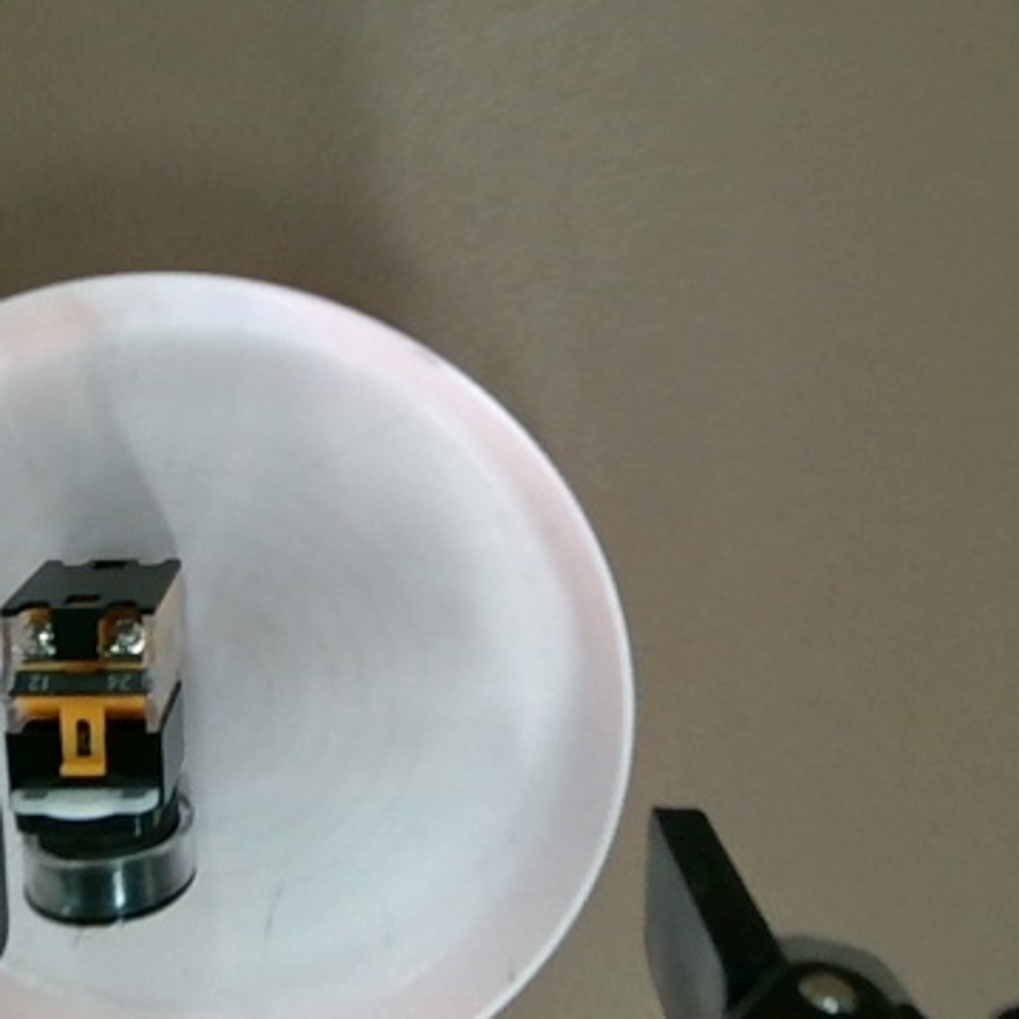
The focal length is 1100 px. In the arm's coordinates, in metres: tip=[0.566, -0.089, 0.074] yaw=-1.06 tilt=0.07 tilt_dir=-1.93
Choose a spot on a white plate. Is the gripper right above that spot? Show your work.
White plate: at (411, 700)
Going straight down, the gripper lands at: (339, 657)
Gap right in the picture ≈ 0.015 m
Gap up in the picture ≈ -0.010 m
Picture right, in the arm's axes = (cos(yaw), sin(yaw)) = (cos(-1.06), sin(-1.06)) = (0.489, -0.872)
Picture up, in the arm's axes = (-sin(yaw), cos(yaw)) = (0.872, 0.489)
Move = gap right × picture right + gap up × picture up = 0.015 × (0.489, -0.872) + (-0.010) × (0.872, 0.489) = (-0.001, -0.018) m
Goal = tip + move = (0.566, -0.089) + (-0.001, -0.018) = (0.565, -0.107) m
Length of the move = √((-0.001)² + (-0.018)²) = 0.018 m
Lined up (within 0.02 m)? 0.018 < 0.02, so yes
